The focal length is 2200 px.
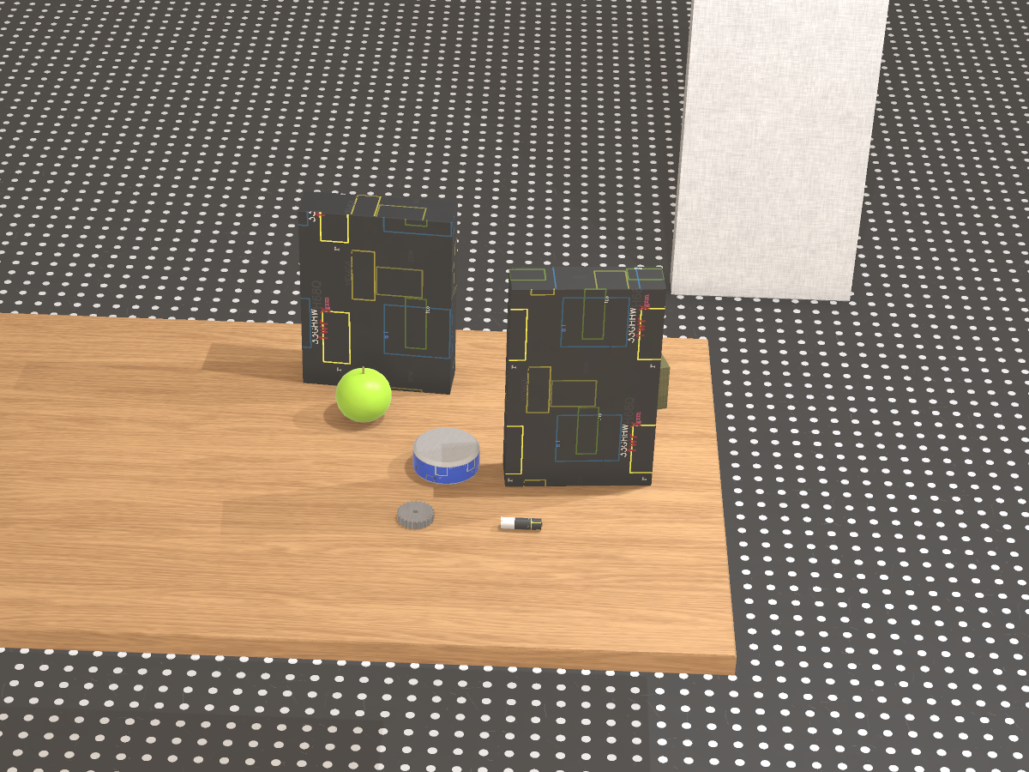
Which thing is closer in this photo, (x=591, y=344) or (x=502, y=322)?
(x=591, y=344)

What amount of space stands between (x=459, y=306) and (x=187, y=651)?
82.21 inches

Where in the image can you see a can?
(446,455)

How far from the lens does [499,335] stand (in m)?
3.072

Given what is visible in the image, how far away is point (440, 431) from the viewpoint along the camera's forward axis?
2812 millimetres

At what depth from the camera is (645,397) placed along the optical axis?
271.1cm

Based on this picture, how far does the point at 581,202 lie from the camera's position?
4.938 meters

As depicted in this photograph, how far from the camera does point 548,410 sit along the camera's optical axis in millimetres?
2714

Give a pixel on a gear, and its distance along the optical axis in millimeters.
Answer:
(415, 515), 2703 millimeters

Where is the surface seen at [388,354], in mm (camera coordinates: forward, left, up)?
(2920, 167, 41)

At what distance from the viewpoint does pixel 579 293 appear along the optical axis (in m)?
2.623

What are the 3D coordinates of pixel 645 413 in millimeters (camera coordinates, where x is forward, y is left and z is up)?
(2724, -162, -33)

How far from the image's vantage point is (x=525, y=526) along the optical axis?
2694 millimetres

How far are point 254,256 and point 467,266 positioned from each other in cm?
45.6

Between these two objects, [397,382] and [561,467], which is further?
[397,382]

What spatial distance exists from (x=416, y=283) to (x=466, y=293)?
1.739 m

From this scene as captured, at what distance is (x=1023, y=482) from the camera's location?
4.085 metres

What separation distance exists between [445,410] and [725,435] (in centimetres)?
136.4

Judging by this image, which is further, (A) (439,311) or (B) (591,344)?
(A) (439,311)
